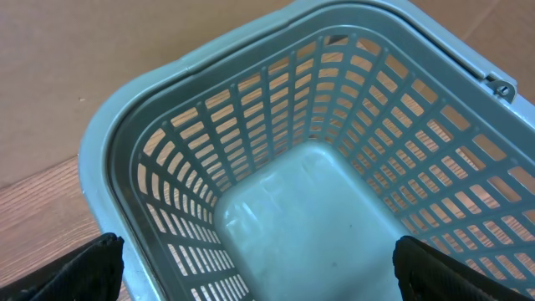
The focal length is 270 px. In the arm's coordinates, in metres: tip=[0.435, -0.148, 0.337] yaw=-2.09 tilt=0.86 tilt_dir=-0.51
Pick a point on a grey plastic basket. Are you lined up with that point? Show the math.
Grey plastic basket: pixel (167, 166)
Going straight down, the gripper lands at: (266, 266)
Error right in the image ≈ -0.090 m
Error up in the image ≈ 0.080 m
Image right, in the arm's axes = (cos(yaw), sin(yaw)) = (cos(-2.09), sin(-2.09)) = (-0.496, -0.868)
Image up, in the arm's axes = (-sin(yaw), cos(yaw)) = (0.868, -0.496)
Move = error right × image right + error up × image up = -0.090 × (-0.496, -0.868) + 0.080 × (0.868, -0.496) = (0.114, 0.038) m
Target = tip + move = (0.435, -0.148) + (0.114, 0.038) = (0.549, -0.110) m
Distance to move = √(0.114² + 0.038²) = 0.120 m
Lined up (within 0.02 m)? 0.120 ≥ 0.02, so no
